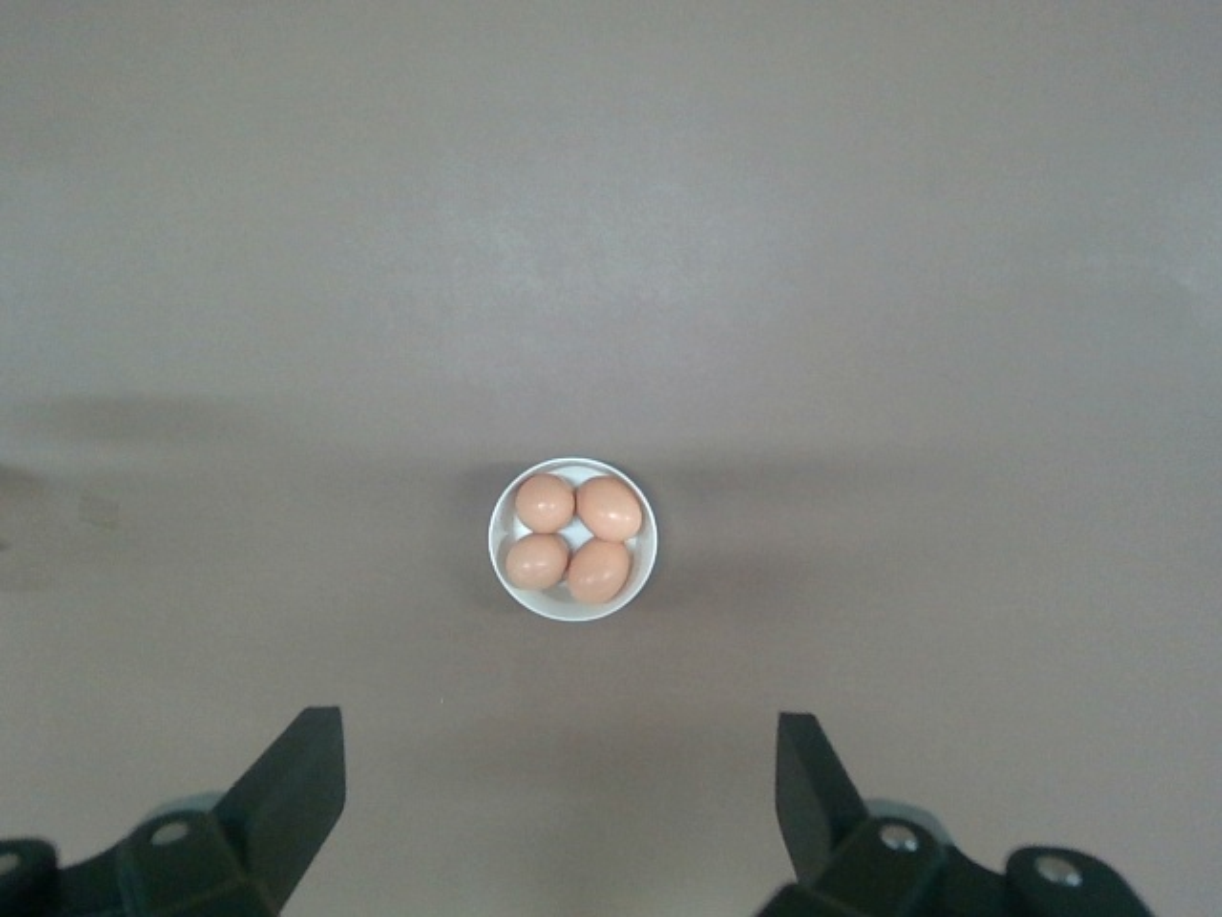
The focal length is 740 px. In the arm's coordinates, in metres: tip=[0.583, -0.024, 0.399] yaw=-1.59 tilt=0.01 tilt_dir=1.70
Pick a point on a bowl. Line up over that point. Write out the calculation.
Bowl: at (575, 537)
Where the gripper would land: (599, 485)
Gap right in the image ≈ -0.018 m
Gap up in the image ≈ -0.041 m
Image right, in the arm's axes = (cos(yaw), sin(yaw)) = (cos(-1.59), sin(-1.59)) = (-0.019, -1.000)
Image up, in the arm's axes = (-sin(yaw), cos(yaw)) = (1.000, -0.019)
Move = gap right × image right + gap up × image up = -0.018 × (-0.019, -1.000) + (-0.041) × (1.000, -0.019) = (-0.041, 0.019) m
Goal = tip + move = (0.583, -0.024) + (-0.041, 0.019) = (0.542, -0.005) m
Distance to move = √((-0.041)² + 0.019²) = 0.045 m
Already lined up (within 0.02 m)? 0.045 ≥ 0.02, so no
